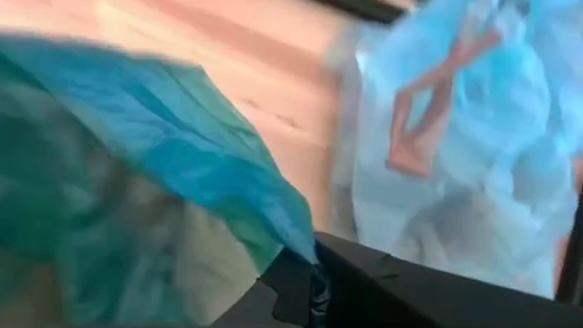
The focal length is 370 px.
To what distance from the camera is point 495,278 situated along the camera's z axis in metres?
0.255

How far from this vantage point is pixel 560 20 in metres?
0.265

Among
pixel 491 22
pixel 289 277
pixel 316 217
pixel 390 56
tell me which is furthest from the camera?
pixel 316 217

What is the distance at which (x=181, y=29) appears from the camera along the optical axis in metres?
0.370

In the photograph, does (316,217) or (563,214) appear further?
(316,217)

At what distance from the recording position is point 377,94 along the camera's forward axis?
0.296 metres

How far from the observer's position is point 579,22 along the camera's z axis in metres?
0.264

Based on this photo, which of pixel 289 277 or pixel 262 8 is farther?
pixel 262 8

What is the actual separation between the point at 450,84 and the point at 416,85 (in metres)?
0.024

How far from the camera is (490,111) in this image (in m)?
0.277

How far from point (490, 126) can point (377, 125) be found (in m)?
0.078

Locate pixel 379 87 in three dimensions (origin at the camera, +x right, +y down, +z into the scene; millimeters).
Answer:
(68, -60, 297)

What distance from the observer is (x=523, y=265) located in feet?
0.827

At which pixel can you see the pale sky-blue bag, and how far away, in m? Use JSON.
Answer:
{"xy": [477, 146], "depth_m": 0.266}

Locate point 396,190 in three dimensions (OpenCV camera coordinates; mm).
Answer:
(77, 20, 277)

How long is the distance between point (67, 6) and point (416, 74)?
33.5cm

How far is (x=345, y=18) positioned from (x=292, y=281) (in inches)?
14.49

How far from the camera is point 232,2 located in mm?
381
